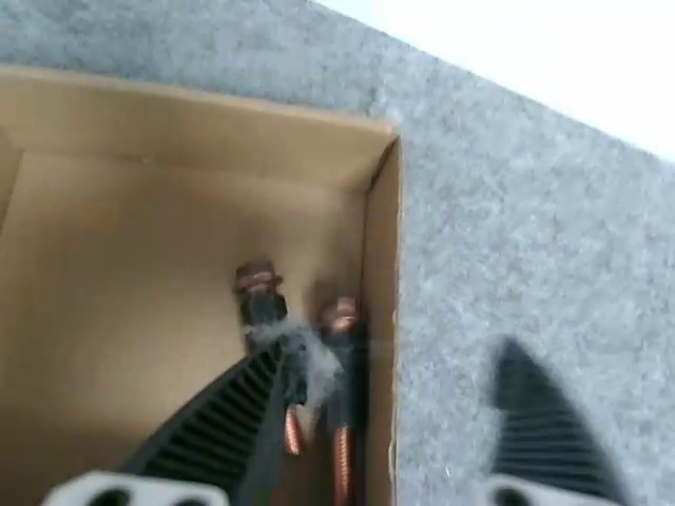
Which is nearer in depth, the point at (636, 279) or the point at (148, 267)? The point at (148, 267)
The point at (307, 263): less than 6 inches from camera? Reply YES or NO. NO
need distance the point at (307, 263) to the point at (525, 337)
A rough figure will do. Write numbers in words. Four inches
